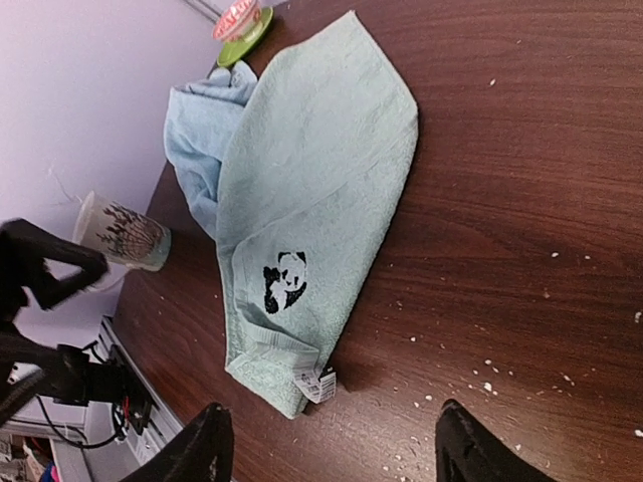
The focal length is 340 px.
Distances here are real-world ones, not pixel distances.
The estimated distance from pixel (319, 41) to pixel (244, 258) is 11.9 inches.
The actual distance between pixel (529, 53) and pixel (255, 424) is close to 16.0 inches.
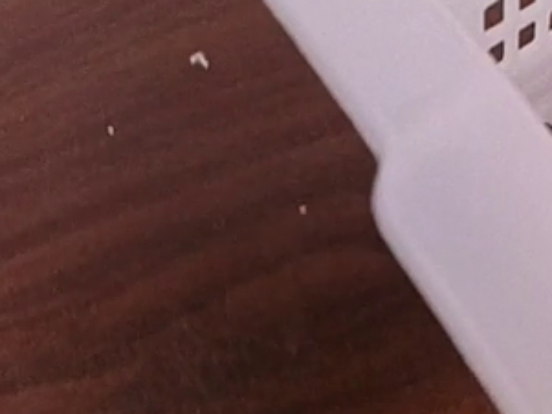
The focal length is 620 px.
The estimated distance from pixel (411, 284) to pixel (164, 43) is 3.9 inches.
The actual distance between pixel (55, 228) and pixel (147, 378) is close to 2.0 inches.
